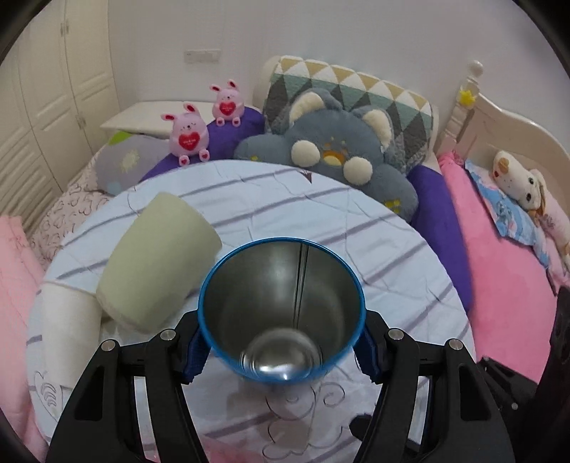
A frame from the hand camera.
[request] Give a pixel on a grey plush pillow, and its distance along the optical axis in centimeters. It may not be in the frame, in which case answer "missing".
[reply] (334, 153), 66 cm
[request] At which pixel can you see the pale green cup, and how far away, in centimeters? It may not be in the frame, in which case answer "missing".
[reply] (156, 263), 14 cm
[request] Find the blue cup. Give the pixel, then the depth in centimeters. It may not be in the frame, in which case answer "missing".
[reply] (282, 313), 13 cm
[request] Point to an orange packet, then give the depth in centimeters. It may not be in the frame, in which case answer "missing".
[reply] missing
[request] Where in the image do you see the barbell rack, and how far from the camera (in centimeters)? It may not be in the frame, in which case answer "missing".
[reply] missing
